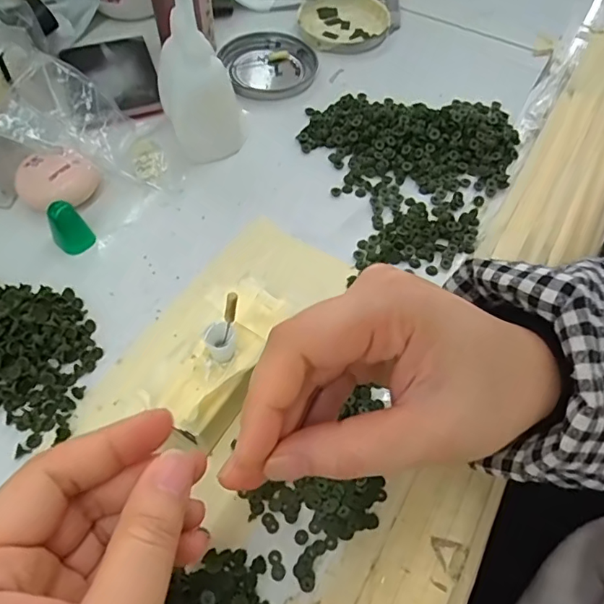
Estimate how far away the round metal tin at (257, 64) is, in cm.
41.9
